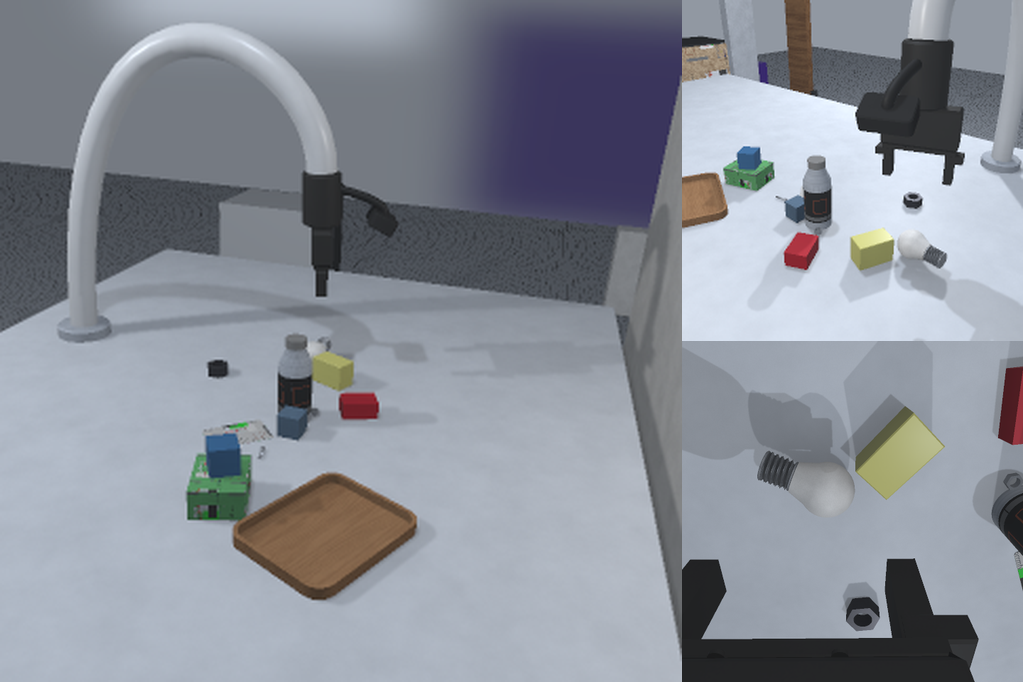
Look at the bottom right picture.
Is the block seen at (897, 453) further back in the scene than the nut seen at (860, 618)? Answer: no
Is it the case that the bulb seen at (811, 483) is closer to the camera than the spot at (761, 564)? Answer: yes
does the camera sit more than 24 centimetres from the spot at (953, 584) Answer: yes
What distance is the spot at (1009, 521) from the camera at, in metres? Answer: 0.240 metres
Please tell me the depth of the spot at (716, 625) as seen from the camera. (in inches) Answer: 13.6 inches
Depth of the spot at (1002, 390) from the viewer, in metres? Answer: 0.226 metres
